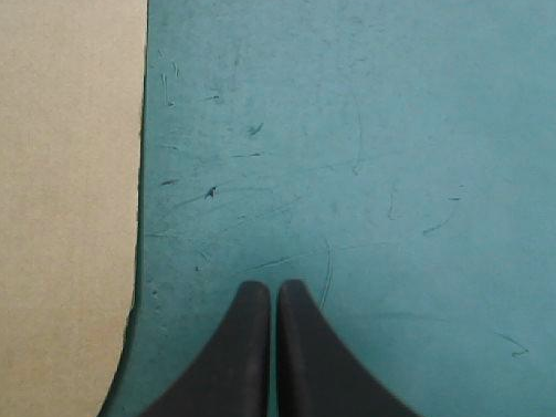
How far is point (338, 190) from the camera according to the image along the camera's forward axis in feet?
0.753

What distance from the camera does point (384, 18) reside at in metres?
0.240

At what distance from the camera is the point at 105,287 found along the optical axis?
22.0 centimetres

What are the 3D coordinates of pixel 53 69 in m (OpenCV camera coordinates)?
(-0.097, -0.060, 0.232)

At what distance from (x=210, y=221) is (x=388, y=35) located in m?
0.113

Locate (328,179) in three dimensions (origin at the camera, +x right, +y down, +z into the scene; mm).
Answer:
(21, -12, 230)

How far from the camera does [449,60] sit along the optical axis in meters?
0.238

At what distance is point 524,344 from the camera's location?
0.731 ft

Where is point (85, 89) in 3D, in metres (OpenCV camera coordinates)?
(-0.083, -0.051, 0.231)

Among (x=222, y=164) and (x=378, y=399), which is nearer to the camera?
(x=378, y=399)

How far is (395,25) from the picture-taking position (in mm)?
240

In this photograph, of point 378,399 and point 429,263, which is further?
point 429,263

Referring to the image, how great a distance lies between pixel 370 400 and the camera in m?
0.076

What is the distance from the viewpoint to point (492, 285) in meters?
0.225

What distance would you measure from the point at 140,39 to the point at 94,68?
2.4 centimetres

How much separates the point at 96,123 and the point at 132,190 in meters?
0.033

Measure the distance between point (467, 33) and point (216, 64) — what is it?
4.37 inches

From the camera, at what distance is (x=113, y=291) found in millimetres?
220

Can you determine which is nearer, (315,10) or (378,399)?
(378,399)

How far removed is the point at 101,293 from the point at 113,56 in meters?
0.101

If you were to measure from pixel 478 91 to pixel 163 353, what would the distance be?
17.1 cm
